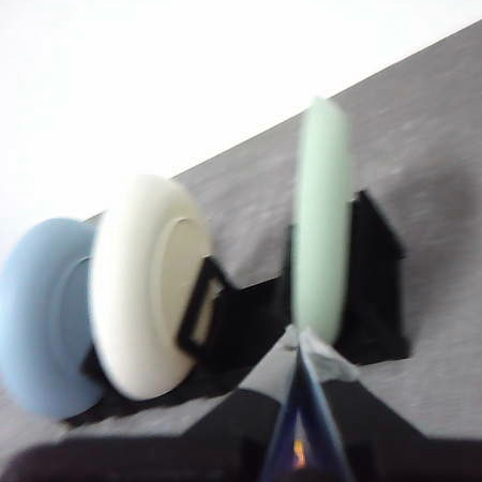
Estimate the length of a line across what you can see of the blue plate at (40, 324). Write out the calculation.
Real size ~ 17.5 cm
Edge pixels: (39, 224), (49, 416)
Apparent size = sqrt((49 - 39)**2 + (416 - 224)**2) = 192 px
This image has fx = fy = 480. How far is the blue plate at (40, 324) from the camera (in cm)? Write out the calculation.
Distance from the camera = focal length * real size / apparent size = 480 * 17.5 / 192 = 43.8 cm
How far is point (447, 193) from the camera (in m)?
0.460
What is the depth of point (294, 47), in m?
0.725
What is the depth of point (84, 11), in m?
0.724
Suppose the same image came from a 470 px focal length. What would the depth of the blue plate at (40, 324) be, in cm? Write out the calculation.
Distance from the camera = focal length * real size / apparent size = 470 * 17.5 / 192 = 42.8 cm
